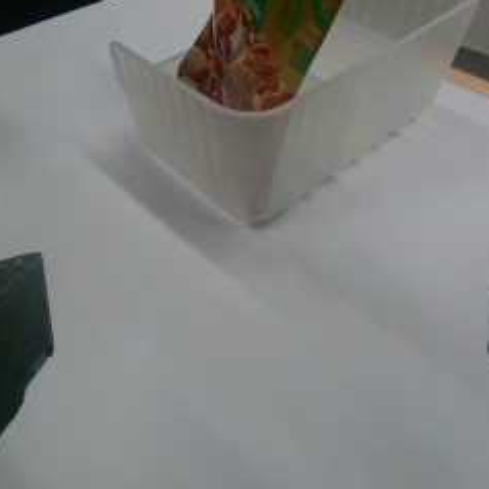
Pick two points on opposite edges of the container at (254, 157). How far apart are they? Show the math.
Physical size ~ 22.5 cm
Edges: (143, 140), (442, 79)
Apparent size = sqrt((442 - 143)**2 + (140 - 79)**2) = 305 px
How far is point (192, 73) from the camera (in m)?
0.34
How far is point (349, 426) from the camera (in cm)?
20.8
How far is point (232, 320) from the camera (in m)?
0.25
